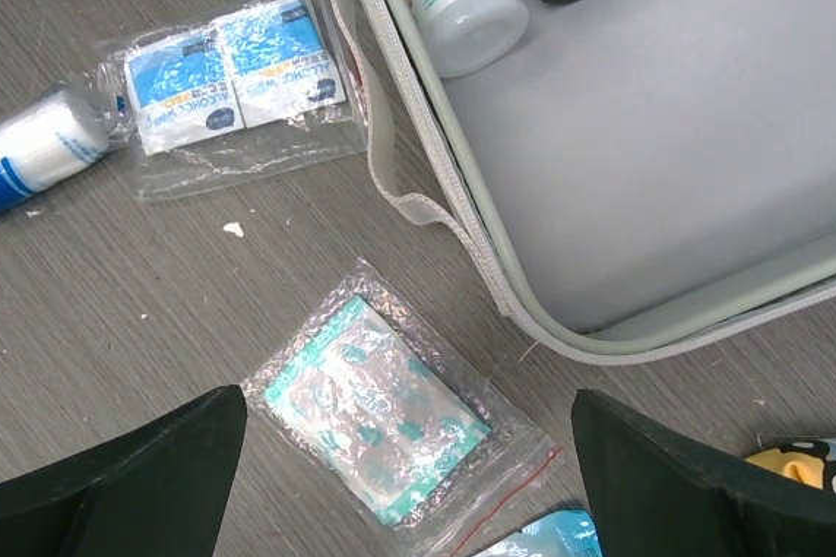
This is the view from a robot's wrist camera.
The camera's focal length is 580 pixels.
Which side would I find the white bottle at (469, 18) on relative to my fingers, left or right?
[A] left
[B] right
[B]
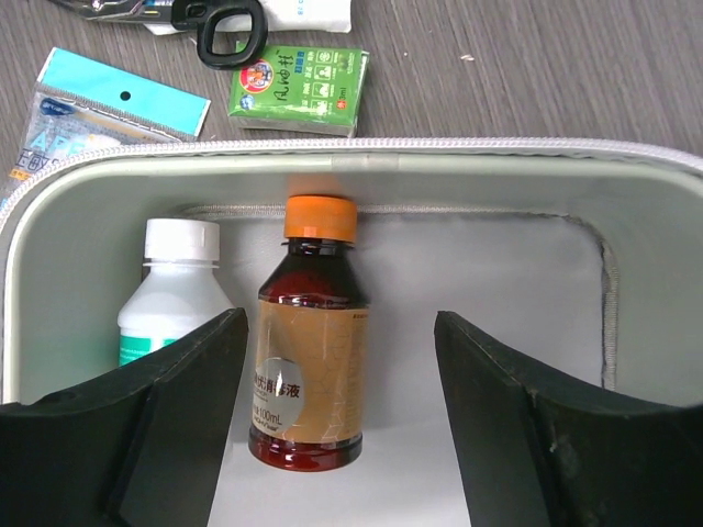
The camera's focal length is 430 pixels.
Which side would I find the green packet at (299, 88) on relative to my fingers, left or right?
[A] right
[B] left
[B]
